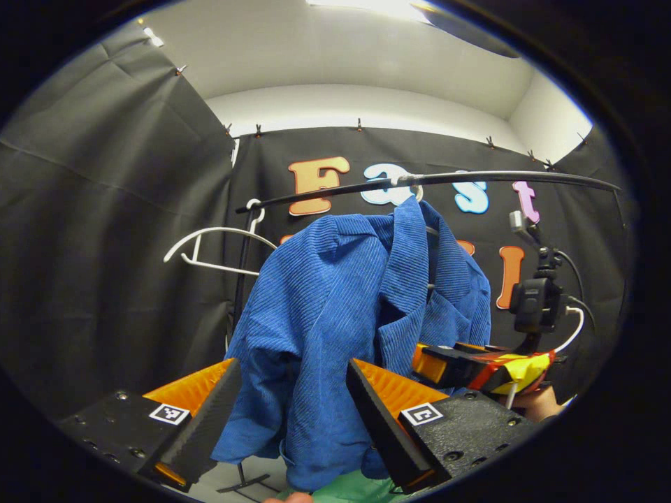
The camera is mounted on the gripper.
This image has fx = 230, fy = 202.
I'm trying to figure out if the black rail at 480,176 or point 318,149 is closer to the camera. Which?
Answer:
black rail at 480,176
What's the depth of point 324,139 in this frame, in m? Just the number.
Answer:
0.986
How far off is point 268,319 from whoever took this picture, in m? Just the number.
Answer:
0.217
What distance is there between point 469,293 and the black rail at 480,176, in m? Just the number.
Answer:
0.194
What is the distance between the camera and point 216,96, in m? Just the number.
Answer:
1.496
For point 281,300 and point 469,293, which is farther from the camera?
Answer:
point 469,293
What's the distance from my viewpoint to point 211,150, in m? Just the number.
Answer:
0.807
